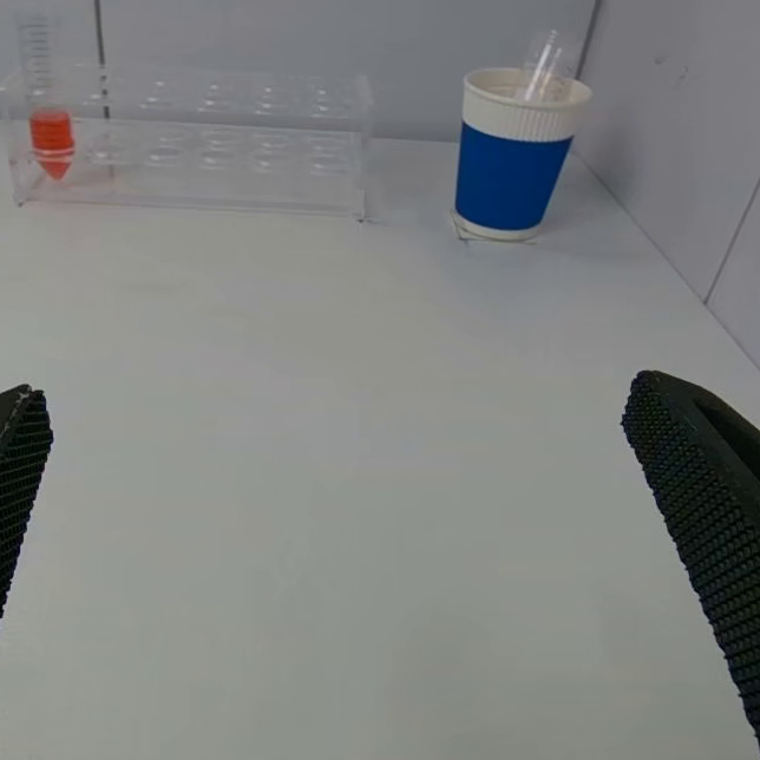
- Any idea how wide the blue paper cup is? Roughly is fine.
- Width-wise, the blue paper cup comes in at 6 cm.
